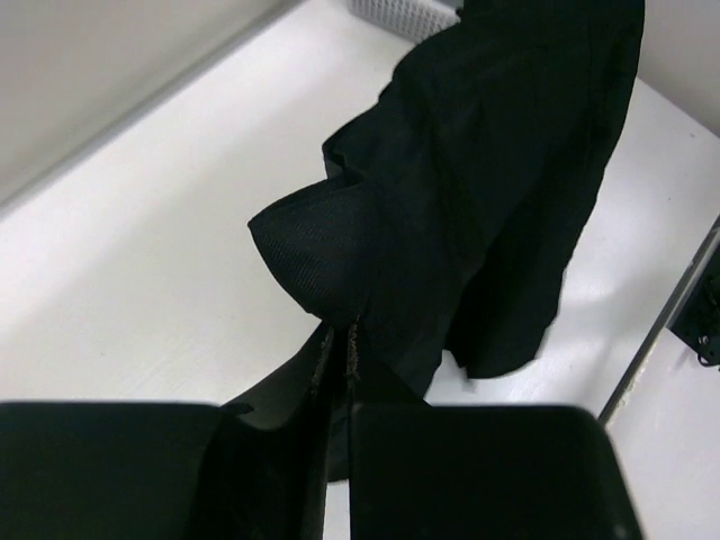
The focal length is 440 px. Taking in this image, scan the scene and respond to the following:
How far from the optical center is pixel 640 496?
512 millimetres

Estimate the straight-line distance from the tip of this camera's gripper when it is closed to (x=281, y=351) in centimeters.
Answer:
38.1

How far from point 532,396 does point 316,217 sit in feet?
1.605

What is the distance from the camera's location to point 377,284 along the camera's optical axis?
0.153 metres

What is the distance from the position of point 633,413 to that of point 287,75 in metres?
0.645

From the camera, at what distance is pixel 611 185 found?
65.2 cm

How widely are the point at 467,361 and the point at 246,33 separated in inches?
22.01

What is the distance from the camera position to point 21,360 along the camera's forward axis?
0.474 metres

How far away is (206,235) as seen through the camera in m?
0.545

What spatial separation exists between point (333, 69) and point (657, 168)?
20.37 inches

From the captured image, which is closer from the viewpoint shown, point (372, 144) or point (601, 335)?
point (372, 144)

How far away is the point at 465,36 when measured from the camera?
236 millimetres

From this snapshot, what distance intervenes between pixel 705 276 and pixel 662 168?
0.583 ft

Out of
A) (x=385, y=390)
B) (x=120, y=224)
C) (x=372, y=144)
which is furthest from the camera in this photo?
(x=120, y=224)

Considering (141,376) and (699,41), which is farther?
(699,41)

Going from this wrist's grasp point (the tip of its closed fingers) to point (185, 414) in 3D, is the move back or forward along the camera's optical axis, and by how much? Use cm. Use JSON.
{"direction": "back", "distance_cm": 11.6}

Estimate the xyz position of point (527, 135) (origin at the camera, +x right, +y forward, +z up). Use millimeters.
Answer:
(96, 253, 80)

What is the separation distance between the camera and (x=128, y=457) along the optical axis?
0.103 feet

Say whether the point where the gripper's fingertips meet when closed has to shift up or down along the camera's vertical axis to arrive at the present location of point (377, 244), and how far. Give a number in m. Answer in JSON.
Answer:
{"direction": "up", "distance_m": 0.027}

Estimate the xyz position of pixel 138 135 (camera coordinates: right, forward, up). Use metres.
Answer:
(-0.290, 0.574, 0.182)

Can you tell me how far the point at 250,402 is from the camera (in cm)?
7.9

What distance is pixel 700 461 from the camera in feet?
1.757

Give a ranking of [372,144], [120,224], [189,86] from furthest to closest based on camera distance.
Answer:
[189,86] > [120,224] > [372,144]

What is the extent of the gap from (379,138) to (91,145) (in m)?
0.508

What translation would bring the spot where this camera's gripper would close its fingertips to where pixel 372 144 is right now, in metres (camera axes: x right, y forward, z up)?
(0.012, 0.060, 0.078)

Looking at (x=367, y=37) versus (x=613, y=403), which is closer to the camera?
(x=613, y=403)

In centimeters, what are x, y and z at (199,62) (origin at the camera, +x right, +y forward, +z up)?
(-22.8, 62.2, 30.1)
